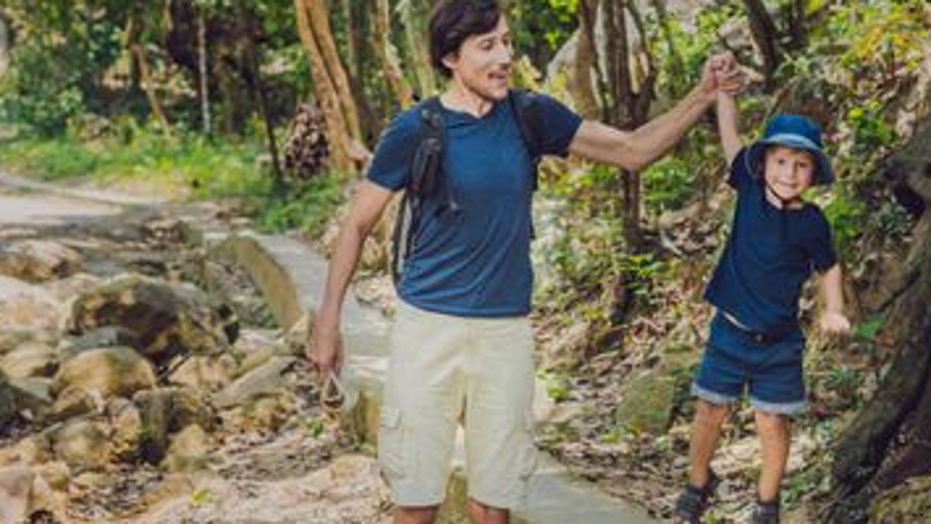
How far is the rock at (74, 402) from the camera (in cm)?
1153.9
